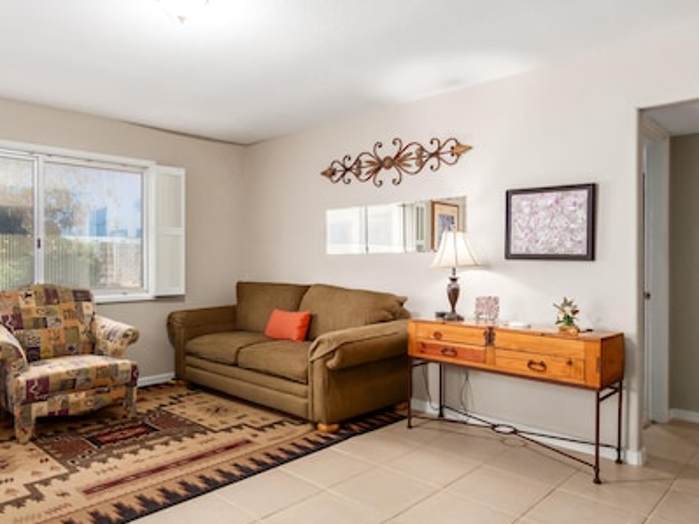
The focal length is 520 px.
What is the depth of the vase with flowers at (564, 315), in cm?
319.3
